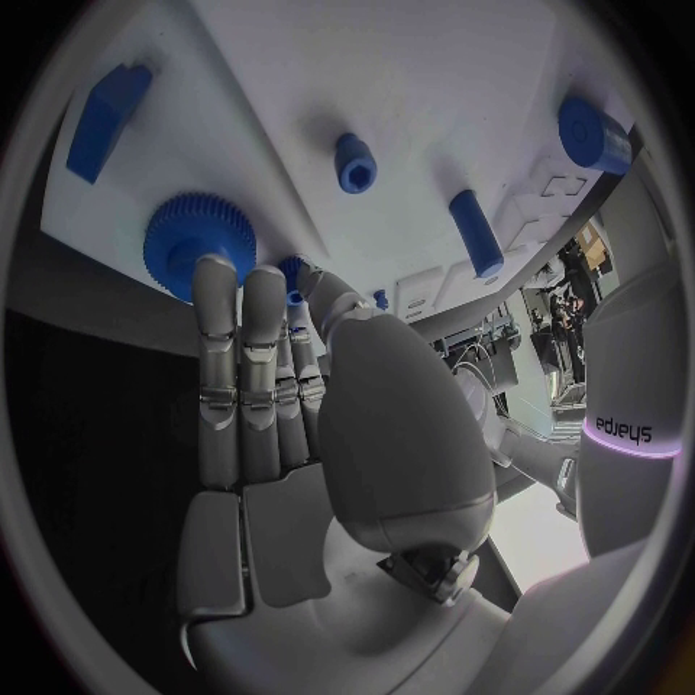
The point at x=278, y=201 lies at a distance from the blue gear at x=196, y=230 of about 1.6 inches.
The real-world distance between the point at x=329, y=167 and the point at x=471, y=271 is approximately 7.5 inches.
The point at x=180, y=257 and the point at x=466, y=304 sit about 17.8 inches from each other.
